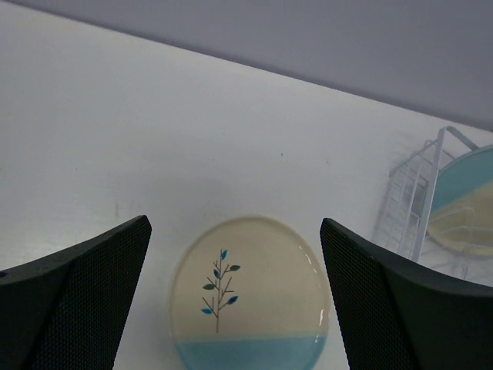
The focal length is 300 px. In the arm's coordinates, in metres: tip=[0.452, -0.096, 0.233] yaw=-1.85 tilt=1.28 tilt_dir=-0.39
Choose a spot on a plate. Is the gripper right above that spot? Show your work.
Plate: pixel (461, 219)
Going straight down, the gripper lands at: (169, 269)
Error right in the picture ≈ 0.401 m
Error up in the picture ≈ 0.086 m
Picture right, in the arm's axes = (cos(yaw), sin(yaw)) = (cos(-1.85), sin(-1.85)) = (-0.276, -0.961)
Picture up, in the arm's axes = (-sin(yaw), cos(yaw)) = (0.961, -0.276)
Move = error right × picture right + error up × picture up = 0.401 × (-0.276, -0.961) + 0.086 × (0.961, -0.276) = (-0.028, -0.409) m
Target = tip + move = (0.452, -0.096) + (-0.028, -0.409) = (0.424, -0.505) m
Distance to move = √((-0.028)² + (-0.409)²) = 0.410 m
Lined up (within 0.02 m)? 0.410 ≥ 0.02, so no
